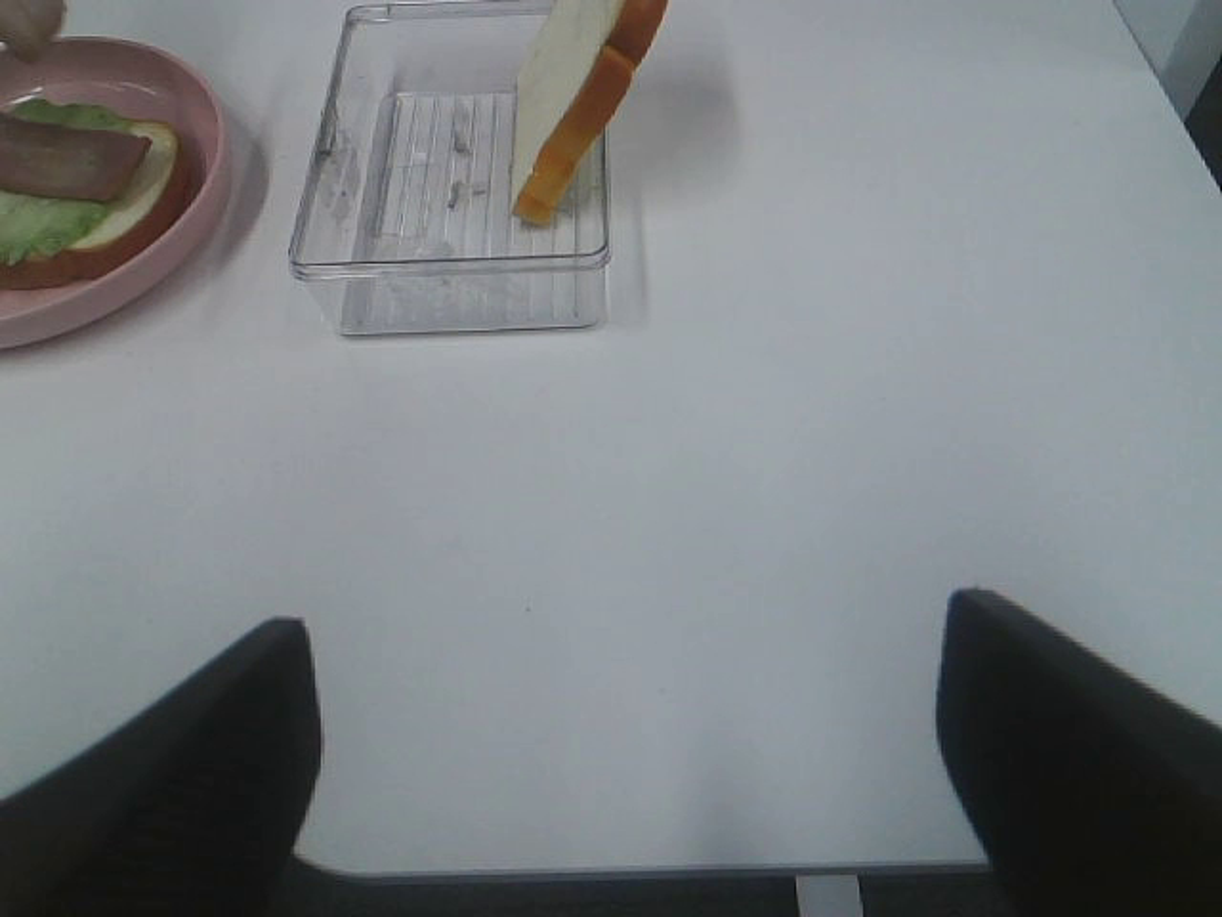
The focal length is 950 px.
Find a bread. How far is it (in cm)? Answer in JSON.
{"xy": [155, 199], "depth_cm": 45.1}
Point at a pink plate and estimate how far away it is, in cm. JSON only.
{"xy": [146, 85], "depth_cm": 51.4}
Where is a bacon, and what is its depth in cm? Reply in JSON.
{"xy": [48, 161], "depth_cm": 45.1}
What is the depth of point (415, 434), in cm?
40.1
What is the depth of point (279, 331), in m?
0.435
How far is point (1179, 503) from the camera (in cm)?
37.3
